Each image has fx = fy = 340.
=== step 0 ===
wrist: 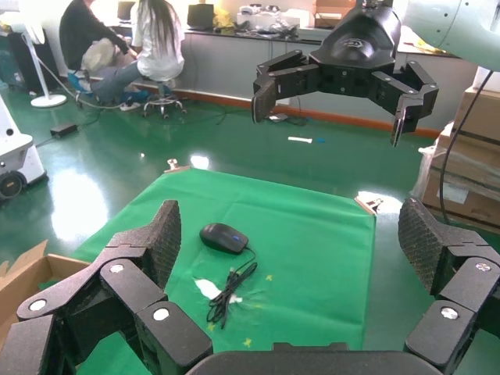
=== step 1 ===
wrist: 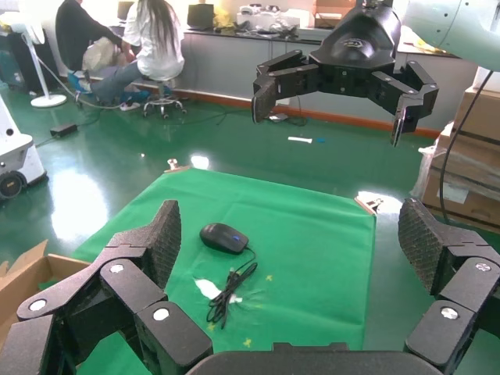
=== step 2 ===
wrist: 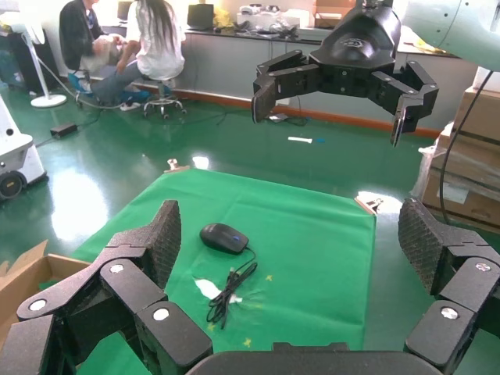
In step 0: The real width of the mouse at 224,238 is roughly 0.053 m.
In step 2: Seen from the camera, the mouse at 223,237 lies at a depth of 0.685 m.
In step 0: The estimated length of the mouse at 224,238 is 0.099 m.
